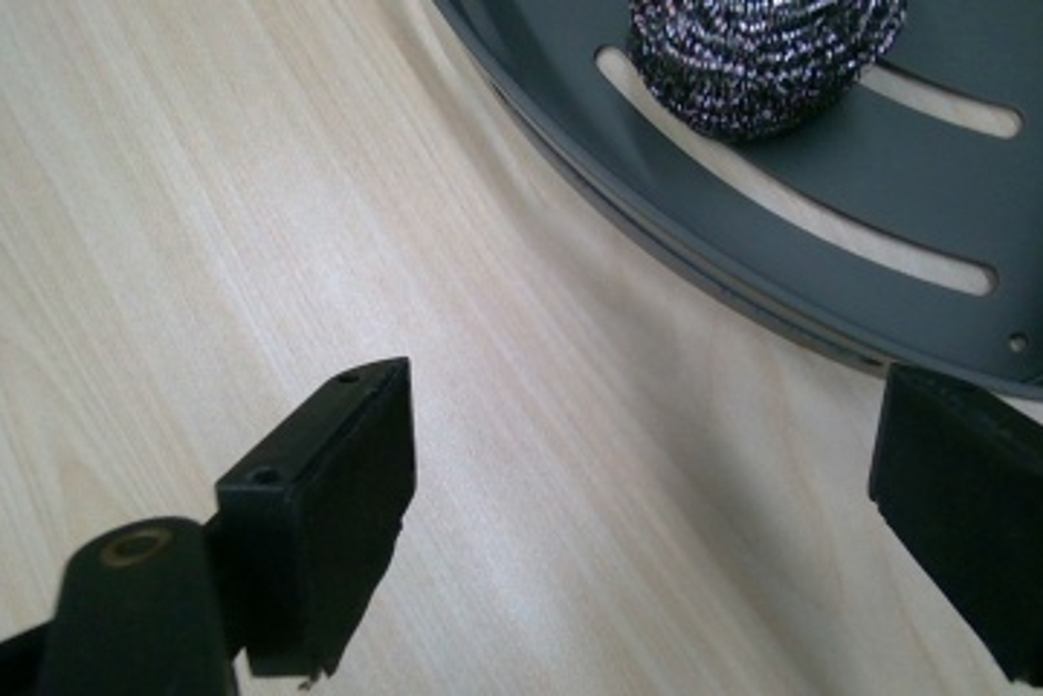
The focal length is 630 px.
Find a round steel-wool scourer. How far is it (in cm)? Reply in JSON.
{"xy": [746, 65], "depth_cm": 13.3}
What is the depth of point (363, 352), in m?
0.175
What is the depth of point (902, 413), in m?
0.086
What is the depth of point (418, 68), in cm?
17.7
